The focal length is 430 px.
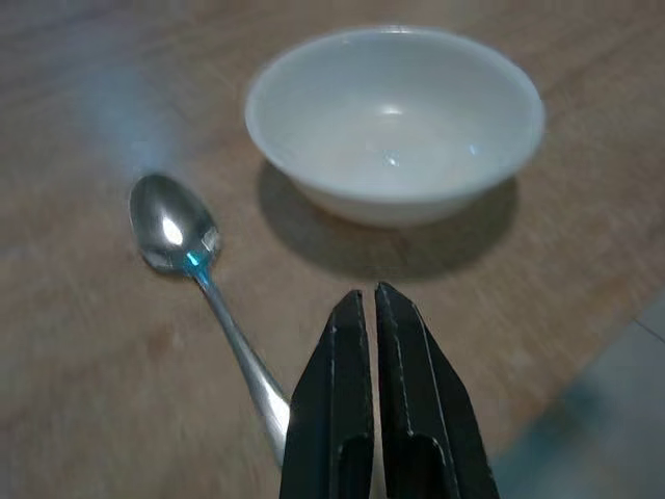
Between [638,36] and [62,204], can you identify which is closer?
[62,204]

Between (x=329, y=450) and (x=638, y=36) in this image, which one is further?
(x=638, y=36)

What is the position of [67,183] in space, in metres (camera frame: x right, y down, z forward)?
(-0.149, -0.034, 0.232)

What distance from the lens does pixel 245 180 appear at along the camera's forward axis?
23.1cm

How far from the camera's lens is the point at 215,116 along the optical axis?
27.0cm

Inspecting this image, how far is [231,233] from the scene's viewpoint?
20.7cm

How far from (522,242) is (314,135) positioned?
11.9 centimetres

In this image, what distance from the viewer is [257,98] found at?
203 millimetres

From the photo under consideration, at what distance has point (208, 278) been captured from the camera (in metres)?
0.19

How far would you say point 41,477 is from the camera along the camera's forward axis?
14.4cm

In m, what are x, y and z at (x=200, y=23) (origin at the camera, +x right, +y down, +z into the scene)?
(-0.117, -0.189, 0.360)

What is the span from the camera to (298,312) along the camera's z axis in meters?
0.18

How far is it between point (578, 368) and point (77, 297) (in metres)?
0.21

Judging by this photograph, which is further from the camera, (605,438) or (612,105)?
(605,438)

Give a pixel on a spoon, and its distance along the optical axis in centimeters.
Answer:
(175, 227), 20.0 centimeters

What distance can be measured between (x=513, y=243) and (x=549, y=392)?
0.231ft

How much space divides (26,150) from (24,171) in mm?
21

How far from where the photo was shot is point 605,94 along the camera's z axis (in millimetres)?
275
